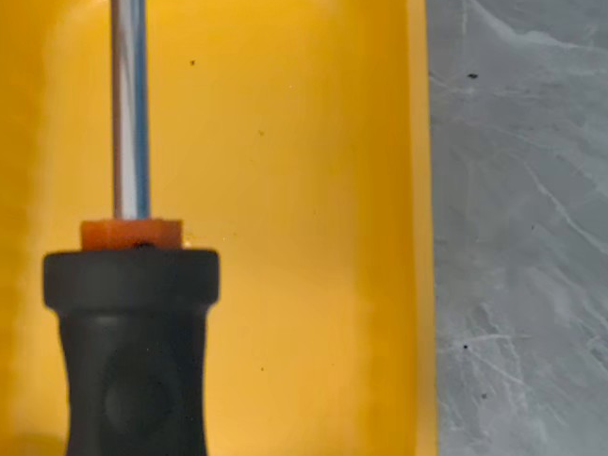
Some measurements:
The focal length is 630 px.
- Which is the more faraway one, the spot at pixel (221,86) or the spot at pixel (411,99)?
= spot at pixel (221,86)
- Which is the more faraway one, the spot at pixel (335,89) or the spot at pixel (77,293)?
= spot at pixel (335,89)
- From this vantage point, how far off is the spot at pixel (33,203)? I need it in mm. No need to be exact. Digits only.
= 258
- What's the depth of the spot at pixel (570,228) in this frame? I need it in mm. No need to be exact. Digits only.
= 259
- How far is the spot at pixel (268,311) from where the picture was taken? I need it in mm. No need to be exact. Digits only.
= 256
- Can you measure the spot at pixel (33,203) to the spot at pixel (570,228)? I need it in mm. No need to be exact. Digits only.
= 211
- how far apart the spot at pixel (411,99) and the spot at pixel (335,89)
I need it in mm. No need to be exact. Digits only.
= 73
